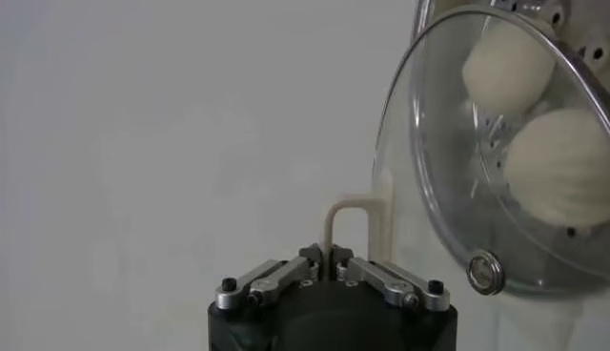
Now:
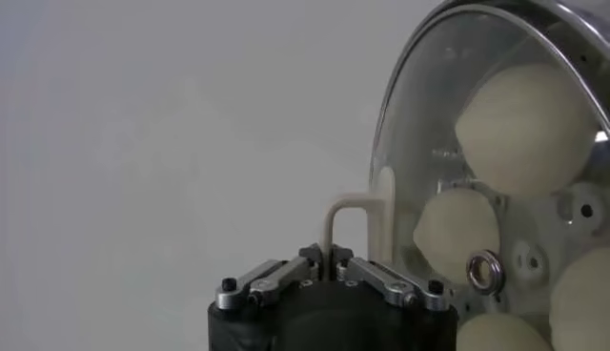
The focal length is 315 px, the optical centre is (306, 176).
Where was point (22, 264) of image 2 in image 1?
[60, 169]
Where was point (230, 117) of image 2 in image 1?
[256, 17]
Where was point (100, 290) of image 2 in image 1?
[136, 193]
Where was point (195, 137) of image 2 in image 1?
[222, 39]
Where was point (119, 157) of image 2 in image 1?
[147, 61]
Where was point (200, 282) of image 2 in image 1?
[232, 184]
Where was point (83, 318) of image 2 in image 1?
[121, 219]
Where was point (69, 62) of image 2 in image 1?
out of view
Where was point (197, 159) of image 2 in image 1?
[225, 61]
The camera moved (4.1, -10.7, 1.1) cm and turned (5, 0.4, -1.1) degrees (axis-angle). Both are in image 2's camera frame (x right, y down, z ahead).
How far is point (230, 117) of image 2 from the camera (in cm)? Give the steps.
Match in image 1: (256, 17)
Lens distortion: small
Corrected for the turn = (256, 17) rotated by (-5, -0.4, 1.1) degrees = (258, 49)
Shift in y = 49 - 117 = -68 px
Pixels from centre = 49 - 176 = -127 px
Depth = (focal length * move down - pixels from centre * move ahead) / shift = (315 * (-10.7) - (-127) * 1.1) / (-68) = (-3370.5 - (-139.7)) / (-68) = -3230.8 / (-68) = 47.5 cm
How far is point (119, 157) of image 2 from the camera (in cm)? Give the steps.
Match in image 1: (147, 61)
Lens distortion: small
Corrected for the turn = (147, 61) rotated by (-5, -0.4, 1.1) degrees = (151, 88)
Shift in y = 88 - 157 = -69 px
Pixels from centre = 88 - 176 = -88 px
Depth = (focal length * move down - pixels from centre * move ahead) / shift = (315 * (-10.7) - (-88) * 1.1) / (-69) = (-3370.5 - (-96.8)) / (-69) = -3273.7 / (-69) = 47.4 cm
